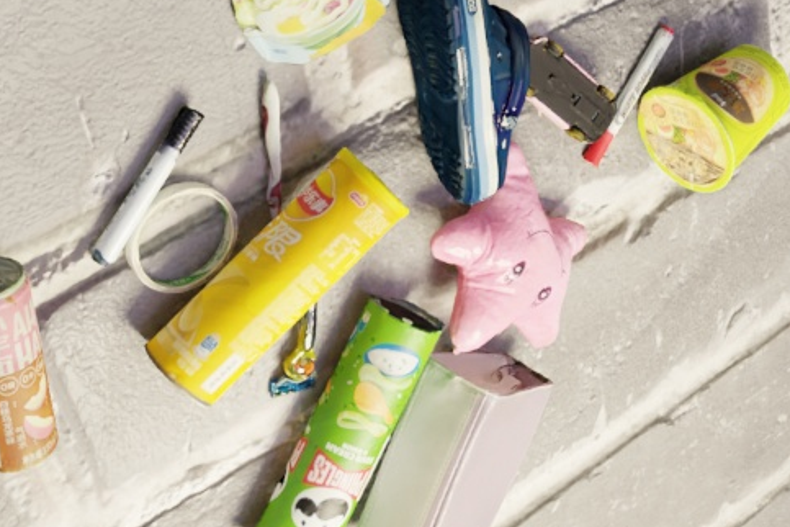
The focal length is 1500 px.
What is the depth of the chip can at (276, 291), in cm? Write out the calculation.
Edge pixels: (172, 380), (378, 177)
Actual size across the line of sight: about 22.0 cm
Size in pixels = sqrt((378 - 172)^2 + (380 - 177)^2) = 289 px
Depth = focal length * actual size / size in pixels = 1500 * 22.0 / 289 = 114.2 cm
